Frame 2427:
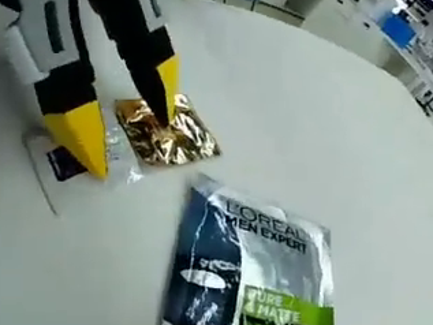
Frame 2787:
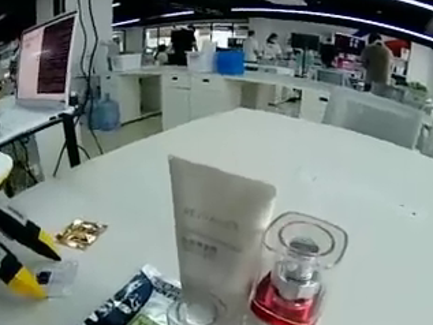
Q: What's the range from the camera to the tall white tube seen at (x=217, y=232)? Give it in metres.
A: 0.144 m
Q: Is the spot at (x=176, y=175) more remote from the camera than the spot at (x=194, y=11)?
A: no
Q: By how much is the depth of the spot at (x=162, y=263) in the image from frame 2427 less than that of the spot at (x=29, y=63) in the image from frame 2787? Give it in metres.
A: 0.532 m
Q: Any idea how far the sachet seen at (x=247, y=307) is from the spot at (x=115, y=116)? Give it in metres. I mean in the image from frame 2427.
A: 0.150 m
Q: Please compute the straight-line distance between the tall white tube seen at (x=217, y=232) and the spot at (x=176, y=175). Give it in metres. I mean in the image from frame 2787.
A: 0.037 m
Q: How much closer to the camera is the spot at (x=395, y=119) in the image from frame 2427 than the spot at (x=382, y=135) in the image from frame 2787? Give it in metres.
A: 0.524 m
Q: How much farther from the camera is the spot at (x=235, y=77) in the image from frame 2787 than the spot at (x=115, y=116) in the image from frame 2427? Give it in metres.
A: 2.553 m
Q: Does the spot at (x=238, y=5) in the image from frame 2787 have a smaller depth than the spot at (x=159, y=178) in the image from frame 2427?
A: no
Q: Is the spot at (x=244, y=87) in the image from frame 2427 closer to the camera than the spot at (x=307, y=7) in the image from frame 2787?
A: yes
